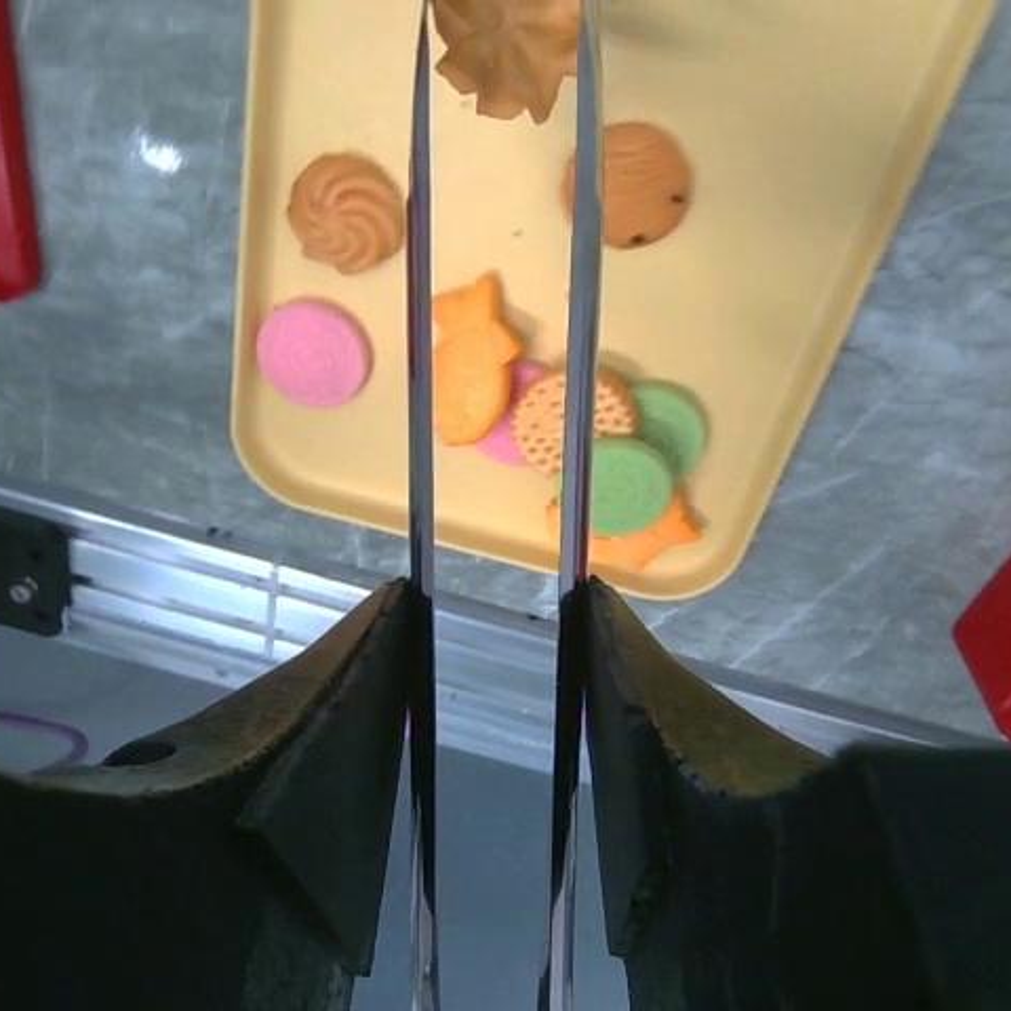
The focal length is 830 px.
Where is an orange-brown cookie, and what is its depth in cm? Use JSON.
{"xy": [647, 173], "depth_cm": 27.9}
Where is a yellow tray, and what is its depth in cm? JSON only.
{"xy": [801, 106], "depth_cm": 26.8}
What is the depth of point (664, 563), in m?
0.364
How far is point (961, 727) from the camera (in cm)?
40.1
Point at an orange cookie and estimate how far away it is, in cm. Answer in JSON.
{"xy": [540, 411], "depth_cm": 31.6}
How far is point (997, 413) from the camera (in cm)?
31.7
